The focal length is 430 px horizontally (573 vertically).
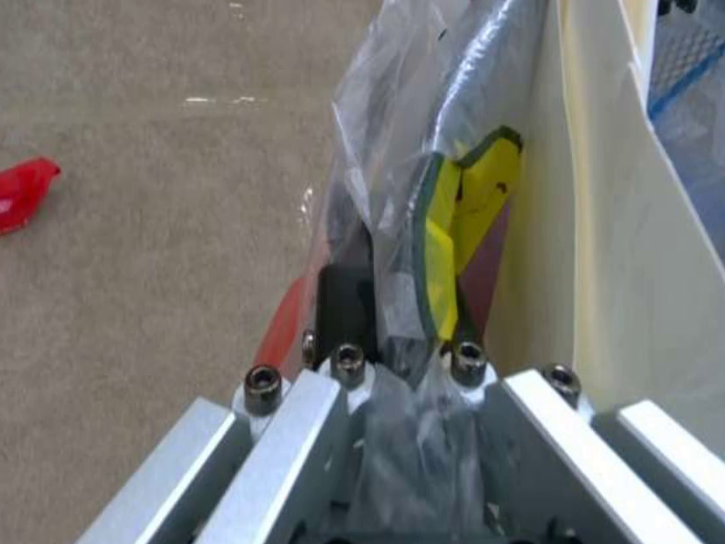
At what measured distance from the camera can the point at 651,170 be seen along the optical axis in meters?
0.120

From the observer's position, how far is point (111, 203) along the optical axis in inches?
19.47

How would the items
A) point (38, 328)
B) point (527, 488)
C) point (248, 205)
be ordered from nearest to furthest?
point (527, 488) < point (38, 328) < point (248, 205)

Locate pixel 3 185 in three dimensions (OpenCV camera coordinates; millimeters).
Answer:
(-379, -68, 423)

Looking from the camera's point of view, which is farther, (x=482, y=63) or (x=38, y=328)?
(x=38, y=328)

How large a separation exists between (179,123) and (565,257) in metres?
0.572

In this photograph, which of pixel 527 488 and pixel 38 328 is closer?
pixel 527 488

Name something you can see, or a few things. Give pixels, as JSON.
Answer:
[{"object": "clear plastic bag", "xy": [398, 126]}]

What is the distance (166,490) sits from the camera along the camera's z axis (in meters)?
0.070

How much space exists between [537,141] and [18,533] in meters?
0.457

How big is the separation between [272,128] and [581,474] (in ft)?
2.064

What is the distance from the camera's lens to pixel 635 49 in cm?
12.4

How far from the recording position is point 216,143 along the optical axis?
59.2 centimetres

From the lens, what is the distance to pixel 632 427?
0.268 ft

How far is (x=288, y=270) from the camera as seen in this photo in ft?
1.813

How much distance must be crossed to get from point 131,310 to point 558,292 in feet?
1.477

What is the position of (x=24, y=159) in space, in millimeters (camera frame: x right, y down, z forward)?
(-397, -99, 473)

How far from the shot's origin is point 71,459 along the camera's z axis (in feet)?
1.263
